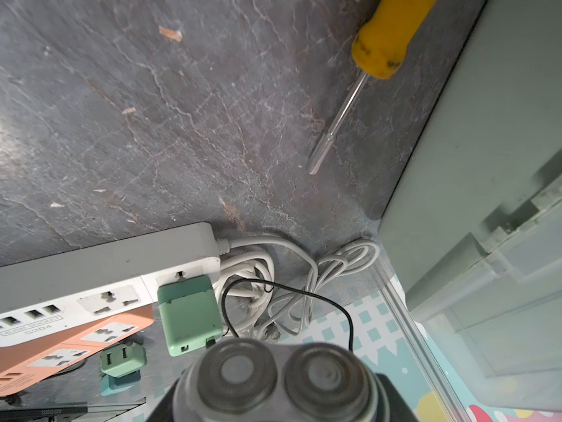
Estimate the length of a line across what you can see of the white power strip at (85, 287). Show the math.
Actual size ≈ 5.4 cm
Edges: (77, 250), (93, 320)
Size in pixels = √((93 − 77)² + (320 − 250)²) = 72 px
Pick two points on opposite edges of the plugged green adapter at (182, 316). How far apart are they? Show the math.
Actual size ≈ 4.1 cm
Edges: (162, 322), (218, 308)
Size in pixels = √((218 − 162)² + (322 − 308)²) = 58 px
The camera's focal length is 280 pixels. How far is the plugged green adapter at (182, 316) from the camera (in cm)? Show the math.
Depth = focal length × actual size / size in pixels = 280 × 4.1 / 58 = 19.8 cm
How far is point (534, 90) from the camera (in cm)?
13.5
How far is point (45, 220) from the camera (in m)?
0.164
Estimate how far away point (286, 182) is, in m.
0.226
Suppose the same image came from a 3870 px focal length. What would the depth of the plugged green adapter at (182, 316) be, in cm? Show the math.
Depth = focal length × actual size / size in pixels = 3870 × 4.1 / 58 = 273.6 cm
